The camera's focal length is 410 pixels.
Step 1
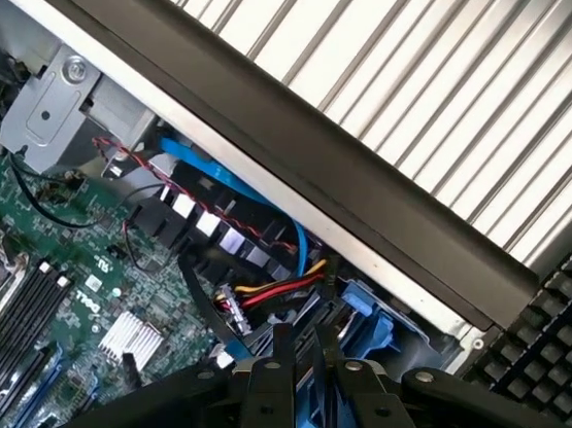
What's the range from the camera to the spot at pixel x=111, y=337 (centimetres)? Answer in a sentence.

Relative to the camera, the spot at pixel x=111, y=337 sits at a depth of 35.8 cm.

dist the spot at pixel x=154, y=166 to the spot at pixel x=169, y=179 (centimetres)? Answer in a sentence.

The distance from the spot at pixel x=154, y=166 to the spot at pixel x=169, y=179 is 1.5 cm.

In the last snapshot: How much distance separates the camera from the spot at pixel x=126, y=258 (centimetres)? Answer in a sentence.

The spot at pixel x=126, y=258 appears at a camera distance of 36.2 cm.

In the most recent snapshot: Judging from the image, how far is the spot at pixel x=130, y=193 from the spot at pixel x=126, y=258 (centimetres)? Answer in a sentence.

The distance of the spot at pixel x=130, y=193 from the spot at pixel x=126, y=258 is about 6.2 cm.

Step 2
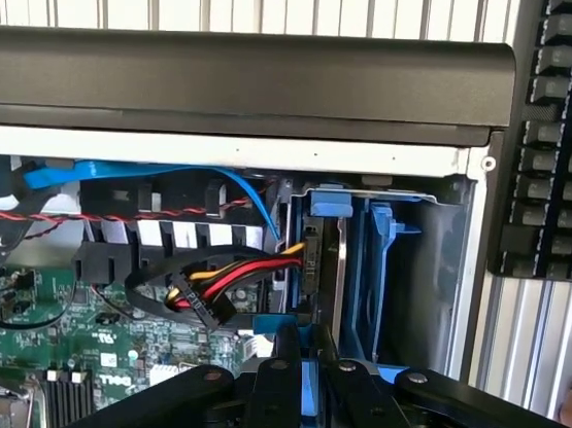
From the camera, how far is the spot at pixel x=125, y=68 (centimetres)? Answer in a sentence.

The spot at pixel x=125, y=68 lies at roughly 14.5 cm from the camera.

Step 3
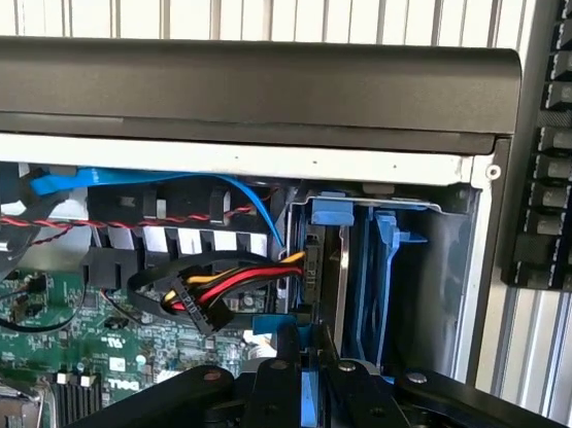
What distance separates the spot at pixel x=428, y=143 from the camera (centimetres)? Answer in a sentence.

The distance between the lens and the spot at pixel x=428, y=143 is 14.3 cm.

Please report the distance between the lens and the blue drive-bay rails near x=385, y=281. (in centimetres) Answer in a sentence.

The distance between the lens and the blue drive-bay rails near x=385, y=281 is 18.9 cm.

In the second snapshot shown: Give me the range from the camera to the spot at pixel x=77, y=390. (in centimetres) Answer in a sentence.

The spot at pixel x=77, y=390 appears at a camera distance of 33.0 cm.

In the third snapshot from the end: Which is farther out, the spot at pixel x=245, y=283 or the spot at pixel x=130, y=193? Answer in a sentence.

Of the spot at pixel x=245, y=283 and the spot at pixel x=130, y=193, the more distant from the viewpoint is the spot at pixel x=130, y=193.

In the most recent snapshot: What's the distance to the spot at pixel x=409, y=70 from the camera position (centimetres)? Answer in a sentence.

Seen from the camera, the spot at pixel x=409, y=70 lies at a depth of 14.1 cm.

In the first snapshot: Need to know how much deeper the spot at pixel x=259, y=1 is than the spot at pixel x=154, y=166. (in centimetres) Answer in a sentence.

The depth of the spot at pixel x=259, y=1 exceeds that of the spot at pixel x=154, y=166 by 8.9 cm.

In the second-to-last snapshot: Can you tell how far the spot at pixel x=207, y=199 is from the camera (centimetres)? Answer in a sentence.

The spot at pixel x=207, y=199 has a depth from the camera of 21.3 cm.

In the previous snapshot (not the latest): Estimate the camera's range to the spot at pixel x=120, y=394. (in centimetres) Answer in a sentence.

In camera coordinates, the spot at pixel x=120, y=394 has a depth of 33.5 cm.

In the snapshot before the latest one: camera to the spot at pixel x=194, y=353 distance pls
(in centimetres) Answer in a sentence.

Along the camera's viewing axis, the spot at pixel x=194, y=353 is 32.7 cm out.

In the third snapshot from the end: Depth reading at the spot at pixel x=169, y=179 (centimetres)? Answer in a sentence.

From where the picture was taken, the spot at pixel x=169, y=179 is about 27.0 cm away.

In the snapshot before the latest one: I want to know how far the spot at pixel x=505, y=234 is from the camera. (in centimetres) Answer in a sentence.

Along the camera's viewing axis, the spot at pixel x=505, y=234 is 30.3 cm out.

